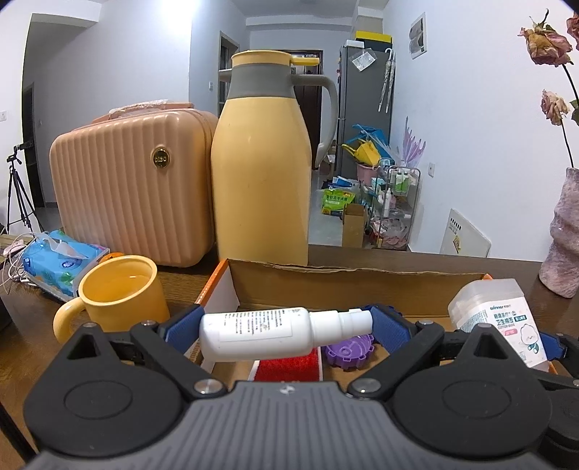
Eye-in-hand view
Q1. Figure out whether the surface at 506,232 or the blue tissue pack at 58,260 is nearer the camera. Tell me briefly.
A1. the blue tissue pack at 58,260

Q2. Which of the surface at 205,29 and the ribbed peach vanity case at 130,184 is at the greater distance from the camera? Tell me briefly.
A2. That would be the surface at 205,29.

Q3. closer one? the tall yellow thermos jug at 261,173 / the surface at 85,287
Tell me briefly.
A3. The nearer one is the surface at 85,287.

Q4. Is the surface at 408,82 nearer to the point the photo was taken from than the surface at 426,64? (Y/N)
A4. N

